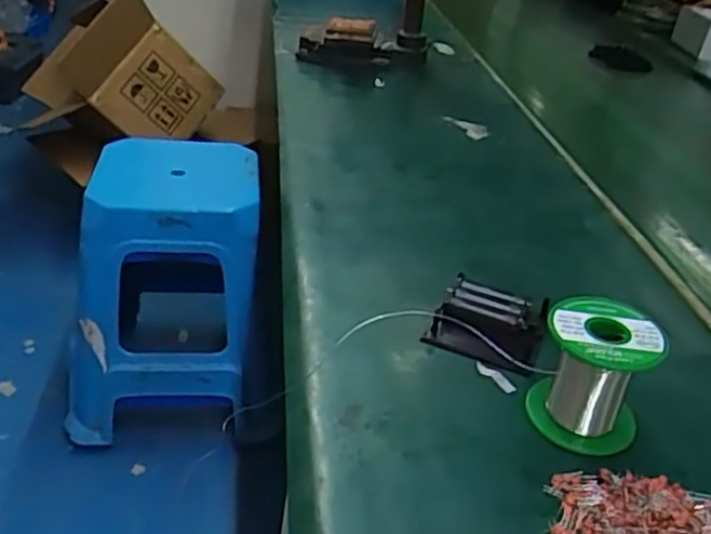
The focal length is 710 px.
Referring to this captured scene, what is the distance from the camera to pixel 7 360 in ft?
5.028

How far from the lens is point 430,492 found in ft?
1.315

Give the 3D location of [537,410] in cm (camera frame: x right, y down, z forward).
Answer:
(11.9, 9.4, 46.2)

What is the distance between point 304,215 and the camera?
66.4 centimetres

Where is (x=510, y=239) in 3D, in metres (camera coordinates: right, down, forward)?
(0.144, -0.026, 0.655)

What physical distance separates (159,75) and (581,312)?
1.568 m

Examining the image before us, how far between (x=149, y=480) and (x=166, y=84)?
990mm

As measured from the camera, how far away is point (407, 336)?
516mm

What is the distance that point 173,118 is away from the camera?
181.5cm

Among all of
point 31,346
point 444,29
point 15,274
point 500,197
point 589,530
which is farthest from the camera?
point 15,274

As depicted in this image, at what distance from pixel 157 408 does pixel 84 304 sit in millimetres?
237

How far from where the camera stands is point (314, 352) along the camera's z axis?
49.2 centimetres

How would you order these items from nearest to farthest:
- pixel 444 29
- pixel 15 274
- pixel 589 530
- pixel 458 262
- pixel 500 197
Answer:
pixel 589 530, pixel 458 262, pixel 500 197, pixel 444 29, pixel 15 274

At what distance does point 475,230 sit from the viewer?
676mm

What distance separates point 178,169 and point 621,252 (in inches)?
34.85

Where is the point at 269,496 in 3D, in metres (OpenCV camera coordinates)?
(-0.149, 0.398, 1.224)

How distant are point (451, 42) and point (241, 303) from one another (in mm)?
586

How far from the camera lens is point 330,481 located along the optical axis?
398 mm

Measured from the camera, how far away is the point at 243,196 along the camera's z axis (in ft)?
4.049

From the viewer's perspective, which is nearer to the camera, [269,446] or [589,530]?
[589,530]

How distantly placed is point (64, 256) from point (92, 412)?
0.624 meters

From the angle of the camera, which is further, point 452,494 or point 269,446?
point 269,446
